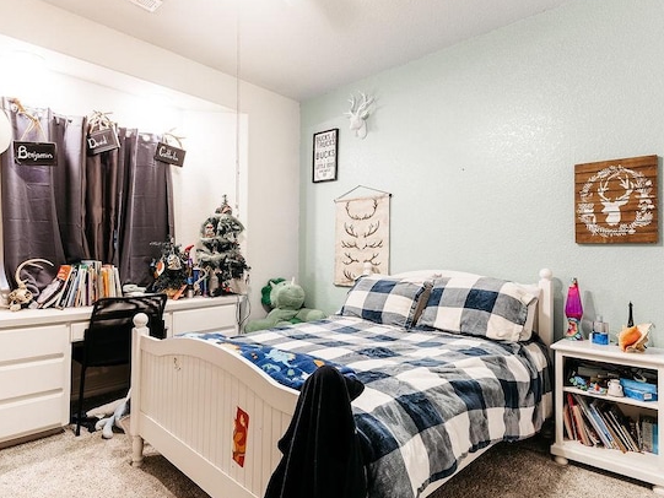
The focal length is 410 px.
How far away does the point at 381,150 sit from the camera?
3.49 meters

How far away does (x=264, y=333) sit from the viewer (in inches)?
95.8

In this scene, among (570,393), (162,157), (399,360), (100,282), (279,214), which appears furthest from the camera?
(279,214)

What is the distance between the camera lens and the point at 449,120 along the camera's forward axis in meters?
3.11

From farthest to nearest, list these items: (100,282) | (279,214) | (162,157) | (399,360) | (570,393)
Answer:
(279,214) > (162,157) > (100,282) > (570,393) > (399,360)

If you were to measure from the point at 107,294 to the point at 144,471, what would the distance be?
1.28 meters

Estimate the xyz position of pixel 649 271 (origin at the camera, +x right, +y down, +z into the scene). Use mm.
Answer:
(1709, 122, 2333)

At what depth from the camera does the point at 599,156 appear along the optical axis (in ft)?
8.19

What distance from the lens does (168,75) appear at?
10.2 ft

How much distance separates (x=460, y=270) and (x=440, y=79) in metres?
1.44

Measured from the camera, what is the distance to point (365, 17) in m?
2.69

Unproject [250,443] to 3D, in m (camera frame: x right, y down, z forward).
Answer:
(-0.28, 0.67, 1.42)

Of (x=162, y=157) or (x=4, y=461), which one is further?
(x=162, y=157)

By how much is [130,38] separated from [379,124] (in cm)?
199

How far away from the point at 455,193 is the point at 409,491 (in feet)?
7.32

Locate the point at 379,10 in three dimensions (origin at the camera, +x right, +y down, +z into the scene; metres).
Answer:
(0.30, -1.50, 2.62)

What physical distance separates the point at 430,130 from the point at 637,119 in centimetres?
127

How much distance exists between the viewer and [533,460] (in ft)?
7.42

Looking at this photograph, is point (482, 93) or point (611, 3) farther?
point (482, 93)

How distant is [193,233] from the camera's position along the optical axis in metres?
3.69

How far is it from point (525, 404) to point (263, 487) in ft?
4.55

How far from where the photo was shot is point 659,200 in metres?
2.31

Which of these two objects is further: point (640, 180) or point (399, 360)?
point (640, 180)
